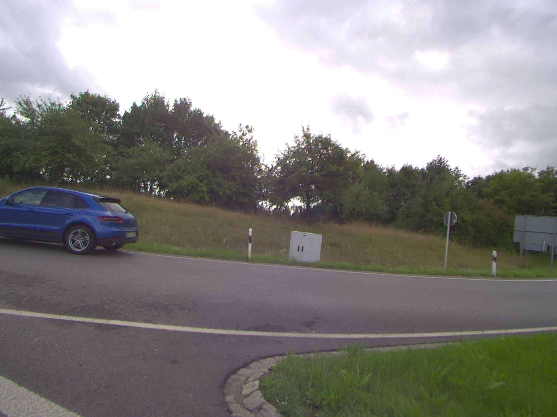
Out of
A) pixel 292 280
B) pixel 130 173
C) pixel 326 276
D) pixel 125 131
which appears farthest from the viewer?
pixel 125 131

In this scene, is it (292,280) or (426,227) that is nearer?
(292,280)

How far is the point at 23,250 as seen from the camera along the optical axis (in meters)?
8.21

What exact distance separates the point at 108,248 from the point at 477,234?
92.5 feet

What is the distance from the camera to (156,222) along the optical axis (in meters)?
17.8

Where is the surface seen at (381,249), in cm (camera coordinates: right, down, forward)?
(592, 229, 1981)

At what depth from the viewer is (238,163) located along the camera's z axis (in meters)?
28.3

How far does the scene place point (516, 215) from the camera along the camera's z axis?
114ft

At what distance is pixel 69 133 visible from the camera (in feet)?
79.8

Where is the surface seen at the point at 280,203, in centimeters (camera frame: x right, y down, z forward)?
(8, -32, 2287)

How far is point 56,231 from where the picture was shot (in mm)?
8417

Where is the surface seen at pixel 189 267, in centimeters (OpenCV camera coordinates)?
(-227, 143, 863)

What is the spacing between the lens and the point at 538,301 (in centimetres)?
984

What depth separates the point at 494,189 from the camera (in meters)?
38.9

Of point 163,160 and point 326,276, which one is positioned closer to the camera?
point 326,276

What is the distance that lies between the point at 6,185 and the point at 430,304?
73.9 ft

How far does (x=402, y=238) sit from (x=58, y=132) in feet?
82.6

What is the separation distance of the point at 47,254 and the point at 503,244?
123 ft

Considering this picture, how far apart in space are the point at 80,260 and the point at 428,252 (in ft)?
65.0

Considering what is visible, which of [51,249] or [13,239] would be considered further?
[13,239]

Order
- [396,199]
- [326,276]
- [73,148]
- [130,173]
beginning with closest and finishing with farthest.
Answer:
[326,276] → [73,148] → [130,173] → [396,199]

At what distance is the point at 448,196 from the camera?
31.8 m

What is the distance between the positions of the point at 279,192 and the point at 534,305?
17054mm
